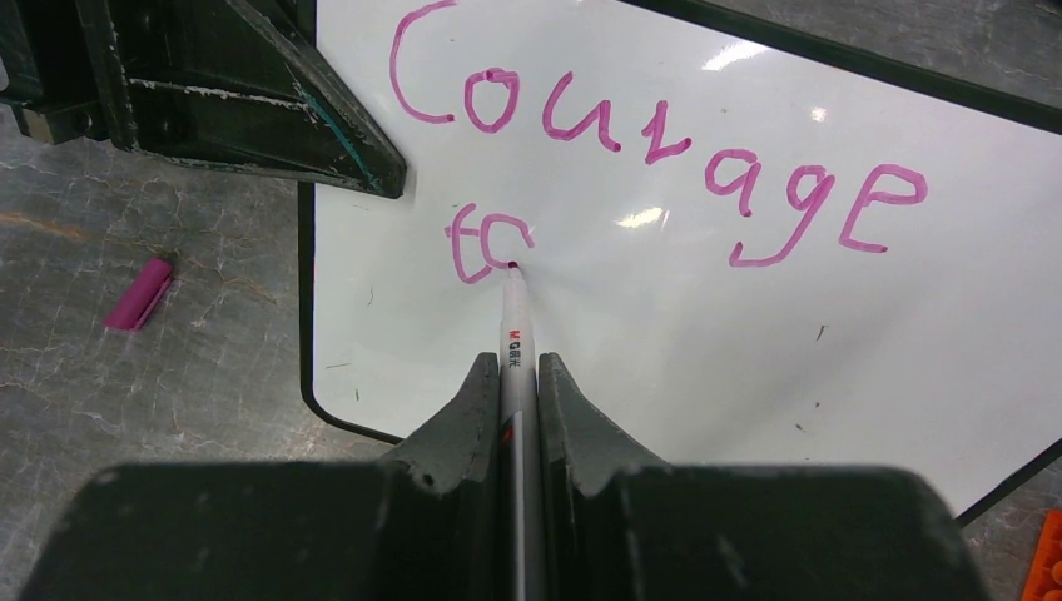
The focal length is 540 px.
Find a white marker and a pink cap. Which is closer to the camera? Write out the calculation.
White marker: at (516, 319), depth ~ 16.0 cm
Pink cap: at (139, 294), depth ~ 27.6 cm
Comparison: 16.0 < 27.6
Closer to the camera: white marker
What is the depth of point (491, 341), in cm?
21.4
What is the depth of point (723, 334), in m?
0.196
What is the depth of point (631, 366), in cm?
21.1
